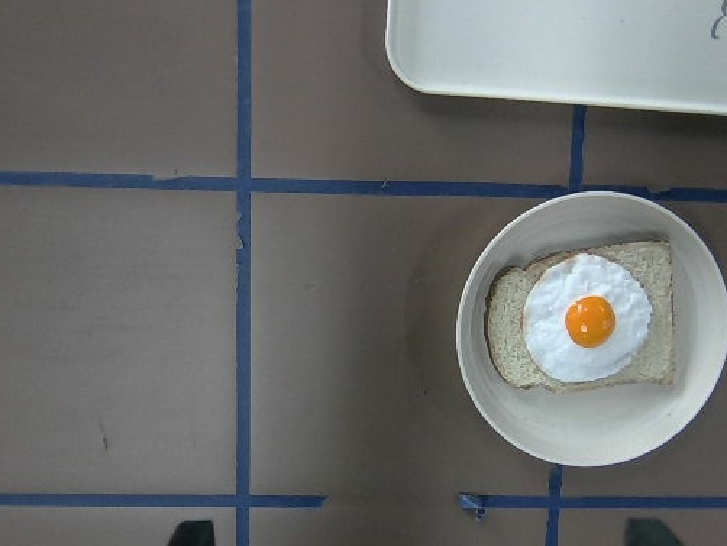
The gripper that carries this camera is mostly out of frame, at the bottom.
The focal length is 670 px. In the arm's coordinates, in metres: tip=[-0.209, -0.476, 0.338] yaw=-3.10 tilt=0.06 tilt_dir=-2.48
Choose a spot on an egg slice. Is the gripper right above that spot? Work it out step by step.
Egg slice: pixel (587, 309)
Going straight down, the gripper lands at: (360, 337)
Offset right in the image ≈ 0.159 m
Offset up in the image ≈ 0.021 m
Image right, in the arm's axes = (cos(yaw), sin(yaw)) = (cos(-3.10), sin(-3.10)) = (-0.999, -0.042)
Image up, in the arm's axes = (-sin(yaw), cos(yaw)) = (0.042, -0.999)
Move = offset right × image right + offset up × image up = 0.159 × (-0.999, -0.042) + 0.021 × (0.042, -0.999) = (-0.158, -0.028) m
Goal = tip + move = (-0.209, -0.476) + (-0.158, -0.028) = (-0.367, -0.504) m
Distance to move = √((-0.158)² + (-0.028)²) = 0.160 m
Lined up (within 0.02 m)? 0.160 ≥ 0.02, so no
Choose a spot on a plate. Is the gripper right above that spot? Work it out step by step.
Plate: pixel (600, 425)
Going straight down, the gripper lands at: (360, 337)
Offset right in the image ≈ 0.180 m
Offset up in the image ≈ -0.070 m
Image right, in the arm's axes = (cos(yaw), sin(yaw)) = (cos(-3.10), sin(-3.10)) = (-0.999, -0.042)
Image up, in the arm's axes = (-sin(yaw), cos(yaw)) = (0.042, -0.999)
Move = offset right × image right + offset up × image up = 0.180 × (-0.999, -0.042) + (-0.070) × (0.042, -0.999) = (-0.183, 0.062) m
Goal = tip + move = (-0.209, -0.476) + (-0.183, 0.062) = (-0.392, -0.414) m
Distance to move = √((-0.183)² + 0.062²) = 0.193 m
Lined up (within 0.02 m)? 0.193 ≥ 0.02, so no
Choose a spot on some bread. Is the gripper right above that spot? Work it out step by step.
Bread: pixel (645, 258)
Going straight down, the gripper lands at: (360, 337)
Offset right in the image ≈ 0.204 m
Offset up in the image ≈ 0.057 m
Image right, in the arm's axes = (cos(yaw), sin(yaw)) = (cos(-3.10), sin(-3.10)) = (-0.999, -0.042)
Image up, in the arm's axes = (-sin(yaw), cos(yaw)) = (0.042, -0.999)
Move = offset right × image right + offset up × image up = 0.204 × (-0.999, -0.042) + 0.057 × (0.042, -0.999) = (-0.201, -0.066) m
Goal = tip + move = (-0.209, -0.476) + (-0.201, -0.066) = (-0.410, -0.542) m
Distance to move = √((-0.201)² + (-0.066)²) = 0.212 m
Lined up (within 0.02 m)? 0.212 ≥ 0.02, so no
